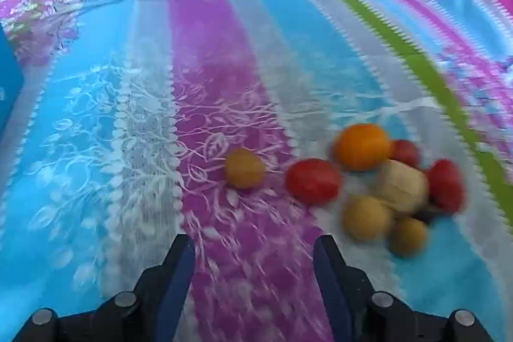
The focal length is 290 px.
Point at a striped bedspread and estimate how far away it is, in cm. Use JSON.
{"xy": [113, 138], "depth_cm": 16.8}
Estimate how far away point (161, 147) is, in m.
0.17
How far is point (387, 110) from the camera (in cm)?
22.7
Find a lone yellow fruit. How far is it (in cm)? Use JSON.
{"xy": [244, 168], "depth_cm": 16.0}
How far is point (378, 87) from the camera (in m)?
0.24
